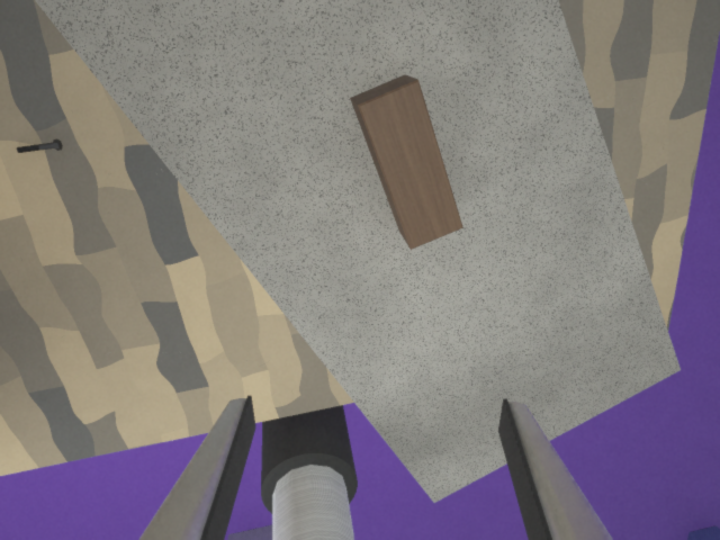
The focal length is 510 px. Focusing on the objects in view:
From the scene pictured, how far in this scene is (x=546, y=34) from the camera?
0.350 metres

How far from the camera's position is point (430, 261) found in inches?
16.21

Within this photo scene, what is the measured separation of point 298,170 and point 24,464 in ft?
1.135

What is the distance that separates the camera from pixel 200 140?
1.131ft

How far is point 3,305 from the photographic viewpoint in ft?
1.223

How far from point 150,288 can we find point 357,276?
0.158 meters

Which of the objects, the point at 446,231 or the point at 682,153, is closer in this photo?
the point at 446,231

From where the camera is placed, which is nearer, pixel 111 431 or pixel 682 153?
pixel 682 153

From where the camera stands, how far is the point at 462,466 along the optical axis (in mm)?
519

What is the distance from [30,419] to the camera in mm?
417

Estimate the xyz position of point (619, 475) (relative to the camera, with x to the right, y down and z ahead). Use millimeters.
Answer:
(865, 685, 1702)

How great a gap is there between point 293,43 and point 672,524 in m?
2.224

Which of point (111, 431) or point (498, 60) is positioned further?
point (111, 431)

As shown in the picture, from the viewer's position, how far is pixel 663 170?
0.410 meters

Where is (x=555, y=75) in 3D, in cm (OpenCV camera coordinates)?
(13.9, -13.8, 36.3)

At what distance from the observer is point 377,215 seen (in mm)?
388

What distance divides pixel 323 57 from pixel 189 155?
111 mm
